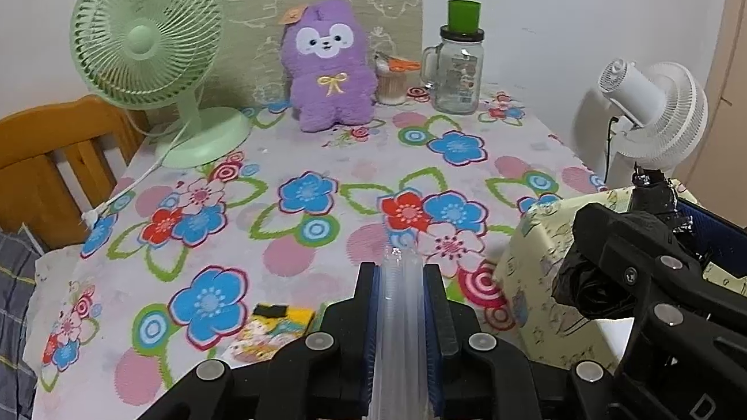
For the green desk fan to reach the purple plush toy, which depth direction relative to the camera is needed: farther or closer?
farther
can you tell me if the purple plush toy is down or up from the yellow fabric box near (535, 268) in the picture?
up
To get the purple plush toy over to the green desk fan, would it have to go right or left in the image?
left
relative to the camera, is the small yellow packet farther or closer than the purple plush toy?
closer
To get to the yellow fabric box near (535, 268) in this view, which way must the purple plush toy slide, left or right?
right
